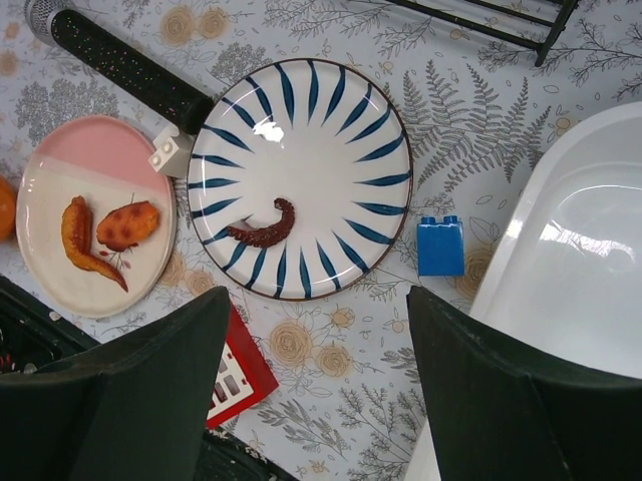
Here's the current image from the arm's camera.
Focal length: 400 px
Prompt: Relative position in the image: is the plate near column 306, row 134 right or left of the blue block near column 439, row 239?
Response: left

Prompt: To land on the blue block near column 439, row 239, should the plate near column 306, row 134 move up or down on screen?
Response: down

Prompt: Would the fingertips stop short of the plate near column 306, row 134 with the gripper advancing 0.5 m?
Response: no

